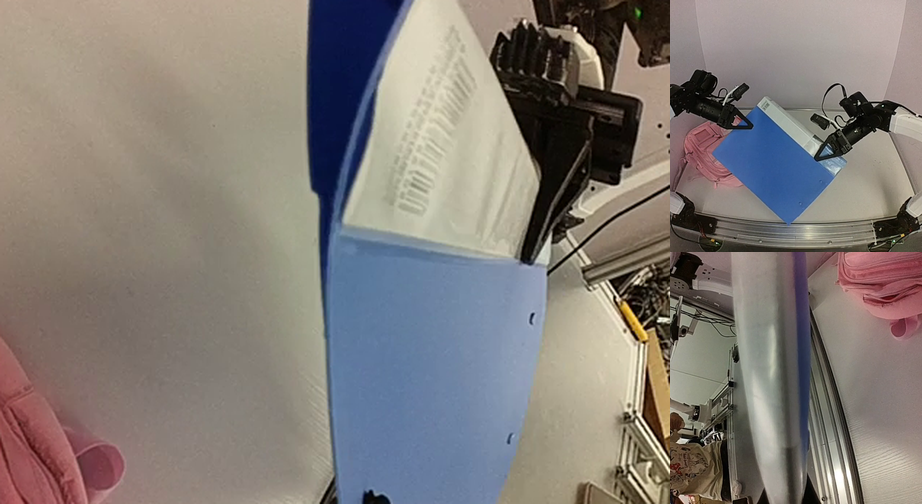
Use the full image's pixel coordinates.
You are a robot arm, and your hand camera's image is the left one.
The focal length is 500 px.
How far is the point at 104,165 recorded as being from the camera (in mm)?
414

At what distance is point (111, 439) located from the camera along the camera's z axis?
1.109ft

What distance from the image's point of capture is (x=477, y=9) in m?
0.665

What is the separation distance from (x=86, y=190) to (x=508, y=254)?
35.5cm

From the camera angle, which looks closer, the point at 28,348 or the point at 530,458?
the point at 28,348

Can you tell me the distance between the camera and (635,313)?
241.2 cm

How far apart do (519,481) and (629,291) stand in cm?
241.9

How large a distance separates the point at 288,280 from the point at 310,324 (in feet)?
0.158

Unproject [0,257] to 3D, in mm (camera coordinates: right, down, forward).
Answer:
(-266, 3, 333)

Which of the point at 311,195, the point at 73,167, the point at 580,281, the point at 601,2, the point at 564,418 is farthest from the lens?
the point at 580,281

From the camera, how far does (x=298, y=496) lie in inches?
16.10

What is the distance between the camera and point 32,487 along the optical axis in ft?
0.766

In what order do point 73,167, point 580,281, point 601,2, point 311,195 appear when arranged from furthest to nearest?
1. point 580,281
2. point 311,195
3. point 73,167
4. point 601,2

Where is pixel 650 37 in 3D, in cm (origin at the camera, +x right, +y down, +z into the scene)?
(20.9, -14.5, 26.3)

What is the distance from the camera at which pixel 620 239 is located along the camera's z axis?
80.2 centimetres

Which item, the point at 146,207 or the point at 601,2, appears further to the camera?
the point at 146,207

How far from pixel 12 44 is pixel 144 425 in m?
0.380

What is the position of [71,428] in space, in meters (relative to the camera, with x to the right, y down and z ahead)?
(-0.201, 0.131, 0.324)

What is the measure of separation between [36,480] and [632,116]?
403 millimetres

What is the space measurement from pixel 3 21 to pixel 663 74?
2.642ft

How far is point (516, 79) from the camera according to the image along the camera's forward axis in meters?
0.201

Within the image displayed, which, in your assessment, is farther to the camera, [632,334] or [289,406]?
[632,334]

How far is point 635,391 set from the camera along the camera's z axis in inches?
34.24
